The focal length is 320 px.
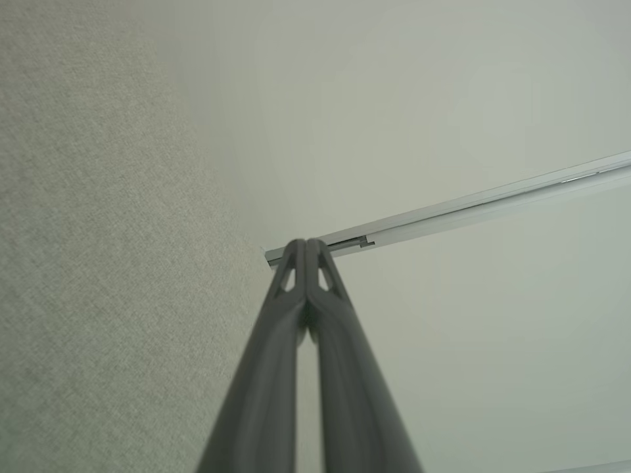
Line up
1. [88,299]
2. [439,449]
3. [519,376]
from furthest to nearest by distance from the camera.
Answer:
[439,449] > [519,376] > [88,299]

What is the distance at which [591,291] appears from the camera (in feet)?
2.418

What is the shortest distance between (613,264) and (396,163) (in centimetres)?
53.9

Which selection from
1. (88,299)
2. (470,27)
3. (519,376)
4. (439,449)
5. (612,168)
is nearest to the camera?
(88,299)

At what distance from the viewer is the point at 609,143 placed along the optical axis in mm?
607

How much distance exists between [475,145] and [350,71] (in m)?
0.284

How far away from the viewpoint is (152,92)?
0.942 feet

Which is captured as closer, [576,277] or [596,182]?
[596,182]

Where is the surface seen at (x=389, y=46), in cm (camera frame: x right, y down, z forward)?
(13.3, -34.3, 57.2)

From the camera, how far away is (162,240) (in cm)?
24.3

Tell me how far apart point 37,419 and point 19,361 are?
0.090 feet

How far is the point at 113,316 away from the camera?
0.187m

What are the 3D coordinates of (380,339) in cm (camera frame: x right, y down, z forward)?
(17.3, 27.7, 87.6)

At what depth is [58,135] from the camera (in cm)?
18.4

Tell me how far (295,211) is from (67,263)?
22.71 inches

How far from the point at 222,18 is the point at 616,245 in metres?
0.933

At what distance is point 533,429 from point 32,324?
1.168 meters

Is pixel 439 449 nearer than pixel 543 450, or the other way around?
pixel 543 450

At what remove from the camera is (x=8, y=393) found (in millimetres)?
132

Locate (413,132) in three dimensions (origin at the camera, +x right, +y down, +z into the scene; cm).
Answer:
(19.2, -20.6, 63.3)

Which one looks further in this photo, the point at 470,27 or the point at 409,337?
the point at 409,337

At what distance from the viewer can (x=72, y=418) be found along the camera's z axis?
15.3 cm

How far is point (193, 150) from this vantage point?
0.330 m
